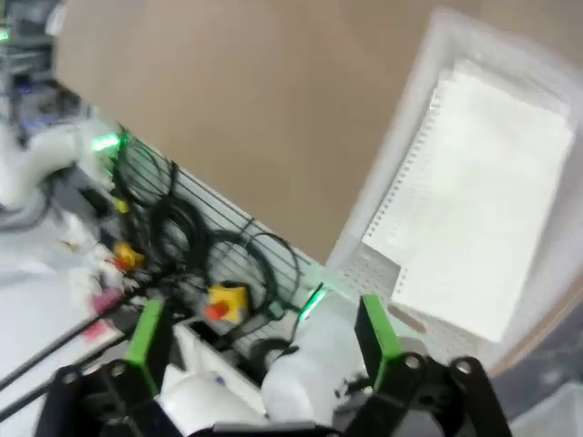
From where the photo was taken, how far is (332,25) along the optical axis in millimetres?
322

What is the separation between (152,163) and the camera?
0.775 meters

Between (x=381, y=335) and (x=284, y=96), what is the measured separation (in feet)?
1.119

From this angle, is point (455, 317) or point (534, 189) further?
point (455, 317)

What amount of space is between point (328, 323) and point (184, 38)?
1.672ft

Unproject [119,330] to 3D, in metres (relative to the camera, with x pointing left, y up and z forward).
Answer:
(0.630, -0.381, 1.052)

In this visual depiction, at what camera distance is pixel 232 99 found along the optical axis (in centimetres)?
42.5

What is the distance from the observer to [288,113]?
39.1 centimetres

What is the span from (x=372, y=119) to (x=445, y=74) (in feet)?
0.317

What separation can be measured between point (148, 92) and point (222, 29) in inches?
7.69

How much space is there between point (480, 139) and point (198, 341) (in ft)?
2.682

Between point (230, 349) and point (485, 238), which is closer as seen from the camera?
point (485, 238)

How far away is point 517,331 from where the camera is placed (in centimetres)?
26.5

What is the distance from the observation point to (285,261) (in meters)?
0.657

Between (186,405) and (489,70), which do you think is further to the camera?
(186,405)

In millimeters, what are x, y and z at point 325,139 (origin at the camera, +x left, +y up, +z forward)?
(-39, 102, 378)

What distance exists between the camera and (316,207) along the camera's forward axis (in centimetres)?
41.6

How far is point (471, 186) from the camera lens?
0.307 meters

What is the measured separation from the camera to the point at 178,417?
1.055ft

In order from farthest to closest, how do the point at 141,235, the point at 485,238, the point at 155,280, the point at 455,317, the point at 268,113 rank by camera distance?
the point at 141,235, the point at 155,280, the point at 268,113, the point at 455,317, the point at 485,238

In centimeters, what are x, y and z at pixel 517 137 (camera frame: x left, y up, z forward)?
(-22.3, 8.8, 26.6)

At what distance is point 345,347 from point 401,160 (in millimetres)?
310

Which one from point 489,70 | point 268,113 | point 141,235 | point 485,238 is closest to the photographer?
point 489,70
